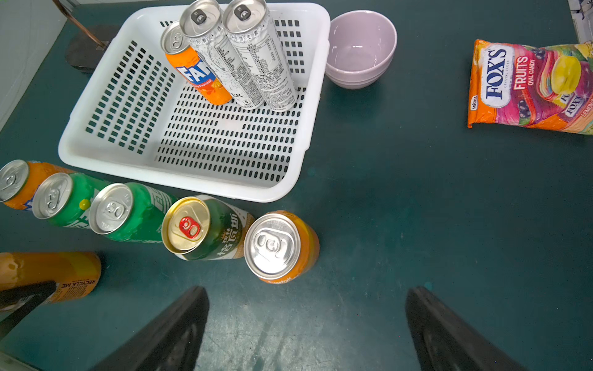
Q: Range to the upright orange can at pixel [64, 272], in inches? Digits only.
A: 11.5
Q: is the upright orange can at pixel [64, 272] more right than the gripper fingers
A: no
